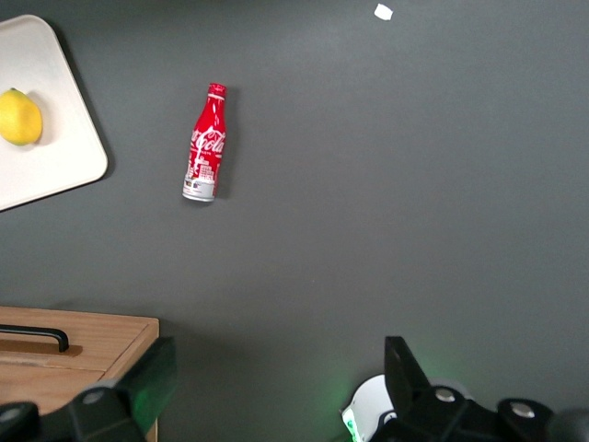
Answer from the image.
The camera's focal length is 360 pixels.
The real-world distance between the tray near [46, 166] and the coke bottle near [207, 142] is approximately 0.27 m.
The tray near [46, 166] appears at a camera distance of 0.56 m.
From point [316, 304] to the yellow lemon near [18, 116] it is 0.55 m.
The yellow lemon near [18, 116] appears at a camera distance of 0.52 m.
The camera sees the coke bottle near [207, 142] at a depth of 0.54 m.
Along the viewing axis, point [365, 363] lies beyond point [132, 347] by 0.14 m.
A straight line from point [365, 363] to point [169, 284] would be 0.38 m long.
